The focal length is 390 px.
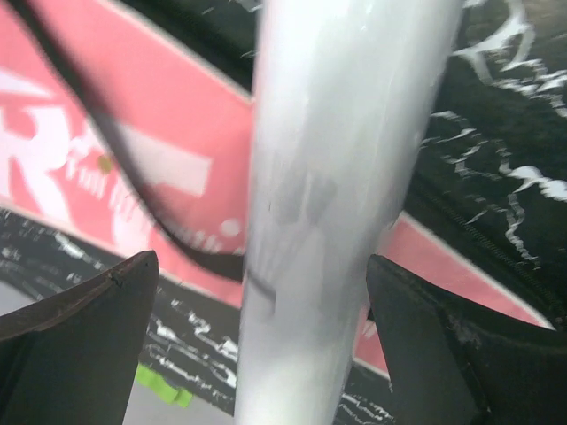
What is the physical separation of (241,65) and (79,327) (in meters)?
0.14

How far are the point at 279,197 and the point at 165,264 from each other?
5.20 inches

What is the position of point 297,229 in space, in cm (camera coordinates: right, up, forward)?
(0.5, -0.7, 15.7)

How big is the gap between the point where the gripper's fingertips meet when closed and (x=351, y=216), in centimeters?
4.0

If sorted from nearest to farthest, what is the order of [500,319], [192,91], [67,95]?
[500,319], [192,91], [67,95]

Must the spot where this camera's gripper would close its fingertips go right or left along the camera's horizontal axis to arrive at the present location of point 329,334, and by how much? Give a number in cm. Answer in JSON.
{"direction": "right", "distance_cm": 3.0}

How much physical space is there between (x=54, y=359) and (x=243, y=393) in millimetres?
160

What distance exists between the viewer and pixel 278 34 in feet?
0.44

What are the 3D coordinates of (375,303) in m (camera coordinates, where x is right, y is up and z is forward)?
(0.033, -0.033, 0.139)

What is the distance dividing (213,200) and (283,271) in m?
0.07

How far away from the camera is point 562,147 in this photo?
0.569 feet

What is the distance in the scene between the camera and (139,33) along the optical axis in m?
0.18

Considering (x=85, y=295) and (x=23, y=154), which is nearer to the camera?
(x=85, y=295)

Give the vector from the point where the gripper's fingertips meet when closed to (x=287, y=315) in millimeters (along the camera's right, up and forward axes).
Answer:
(11, -28, 26)

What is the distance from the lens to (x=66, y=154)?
23.4 centimetres

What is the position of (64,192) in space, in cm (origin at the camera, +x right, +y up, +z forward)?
(-14.8, 1.3, 25.1)

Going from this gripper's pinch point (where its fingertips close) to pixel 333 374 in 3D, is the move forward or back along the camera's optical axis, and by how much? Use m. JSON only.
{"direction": "forward", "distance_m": 0.045}

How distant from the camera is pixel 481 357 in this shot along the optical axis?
0.07 metres

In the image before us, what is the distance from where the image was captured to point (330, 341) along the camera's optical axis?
18.1cm

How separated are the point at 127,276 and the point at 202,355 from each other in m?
0.25

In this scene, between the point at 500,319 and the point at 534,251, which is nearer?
the point at 500,319

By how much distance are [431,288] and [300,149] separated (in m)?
0.07

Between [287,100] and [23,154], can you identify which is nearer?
[287,100]

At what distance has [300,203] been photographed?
0.15m

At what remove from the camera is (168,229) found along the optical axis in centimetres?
23.5

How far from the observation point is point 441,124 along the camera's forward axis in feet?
0.59

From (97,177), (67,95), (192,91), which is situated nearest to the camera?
(192,91)
